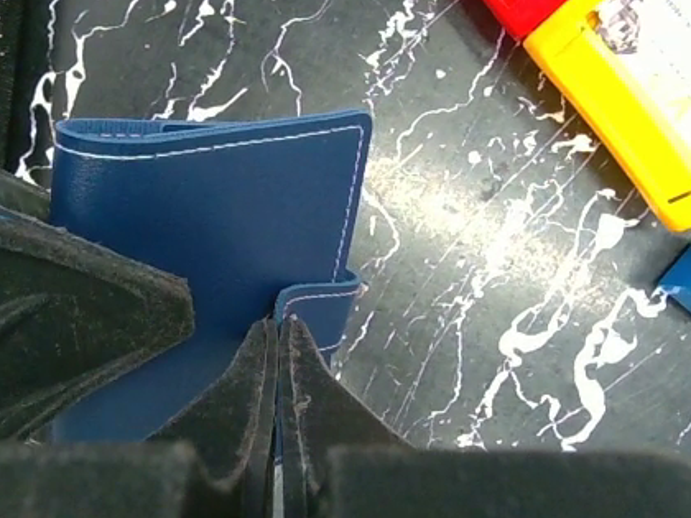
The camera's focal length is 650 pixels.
Of the pair the surface at (415, 339) and the surface at (64, 140), the one farther out is the surface at (415, 339).
Of the pair the surface at (310, 231) and the surface at (124, 35), the one farther out is the surface at (124, 35).
Of the pair the surface at (257, 183) and the surface at (627, 203), the one farther out is the surface at (627, 203).
From the lens, the surface at (499, 92) is about 13.9 inches away.
The distance separating the surface at (124, 35) and the surface at (499, 92) is roughly 8.3 inches.
